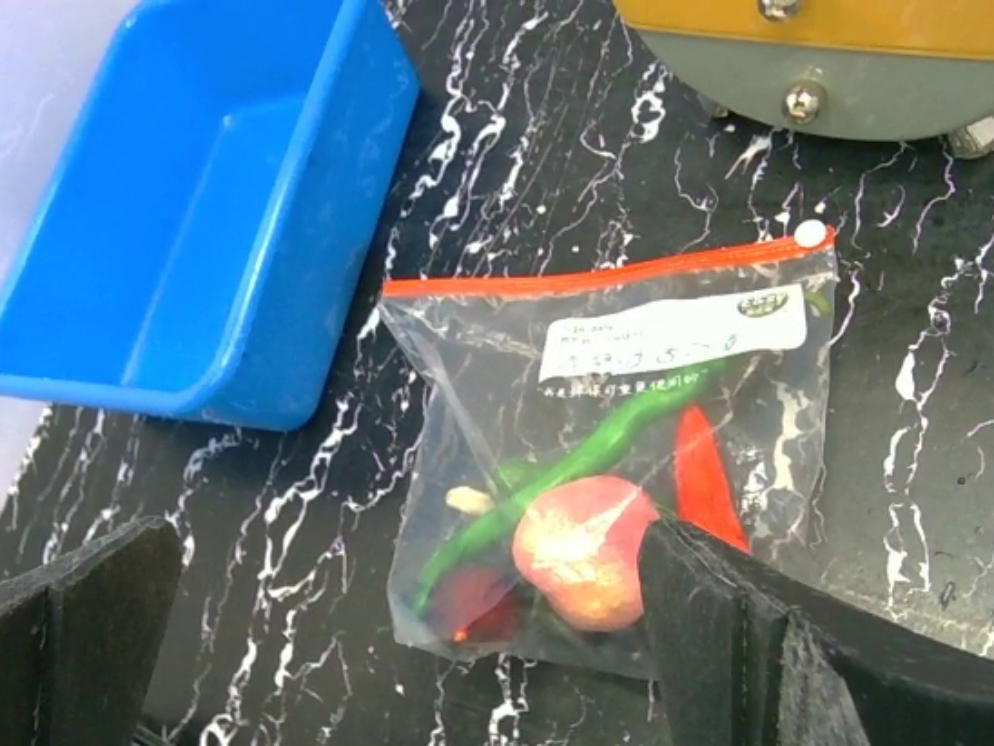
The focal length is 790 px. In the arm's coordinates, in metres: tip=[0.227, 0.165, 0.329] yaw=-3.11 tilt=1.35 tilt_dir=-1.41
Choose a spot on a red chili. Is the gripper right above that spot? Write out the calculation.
Red chili: at (702, 489)
Spot straight below the gripper: (740, 697)
Gap right in the picture ≈ 0.002 m
Gap up in the picture ≈ 0.104 m
Picture right, in the arm's axes = (cos(yaw), sin(yaw)) = (cos(-3.11), sin(-3.11)) = (-1.000, -0.032)
Picture up, in the arm's axes = (-sin(yaw), cos(yaw)) = (0.032, -1.000)
Move = gap right × picture right + gap up × picture up = 0.002 × (-1.000, -0.032) + 0.104 × (0.032, -1.000) = (0.001, -0.104) m
Target = tip + move = (0.227, 0.165) + (0.001, -0.104) = (0.228, 0.061) m
Distance to move = √(0.001² + (-0.104)²) = 0.104 m
Lined up (within 0.02 m)? 0.104 ≥ 0.02, so no
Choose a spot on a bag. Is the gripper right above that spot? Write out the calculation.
Bag: at (628, 380)
Spot straight below the gripper: (740, 697)
Gap right in the picture ≈ -0.027 m
Gap up in the picture ≈ 0.172 m
Picture right, in the arm's axes = (cos(yaw), sin(yaw)) = (cos(-3.11), sin(-3.11)) = (-1.000, -0.032)
Picture up, in the arm's axes = (-sin(yaw), cos(yaw)) = (0.032, -1.000)
Move = gap right × picture right + gap up × picture up = -0.027 × (-1.000, -0.032) + 0.172 × (0.032, -1.000) = (0.033, -0.171) m
Target = tip + move = (0.227, 0.165) + (0.033, -0.171) = (0.260, -0.006) m
Distance to move = √(0.033² + (-0.171)²) = 0.174 m
Lined up (within 0.02 m)? 0.174 ≥ 0.02, so no
